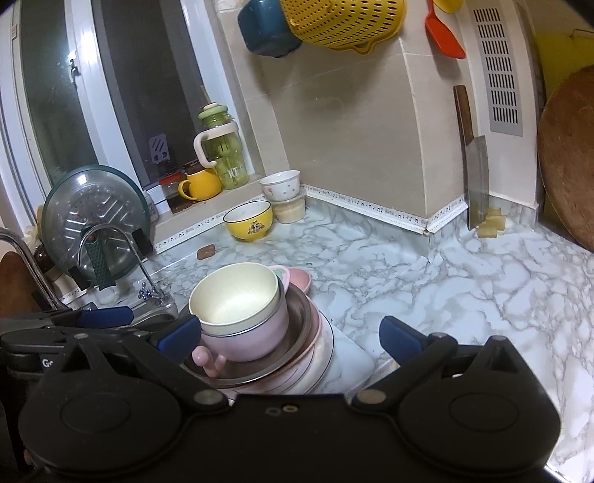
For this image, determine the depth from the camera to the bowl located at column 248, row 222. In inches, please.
It's about 26.0 in away.
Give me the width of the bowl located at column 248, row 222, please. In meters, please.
Around 0.118 m across.
